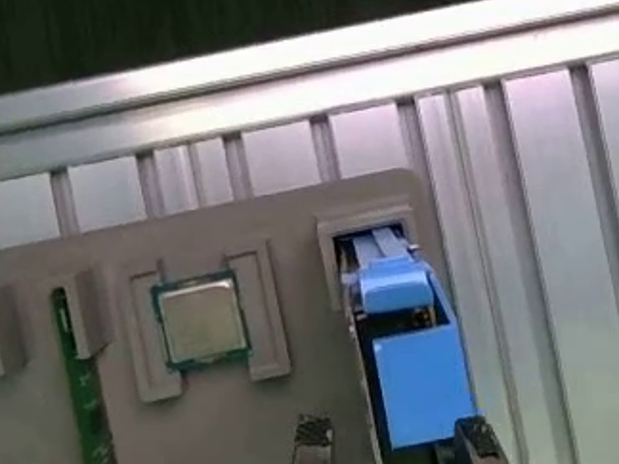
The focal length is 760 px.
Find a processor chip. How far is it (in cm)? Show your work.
Location: (197, 310)
Edges: (193, 280), (209, 363)
Span in pixels = sqrt((209 - 193)^2 + (363 - 280)^2) = 85 px
Actual span ≈ 3.5 cm
Depth = focal length * actual span / span in pixels = 760 * 3.5 / 85 = 31.3 cm
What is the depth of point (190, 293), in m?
0.313
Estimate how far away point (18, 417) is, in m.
0.325
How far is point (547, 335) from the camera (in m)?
0.337
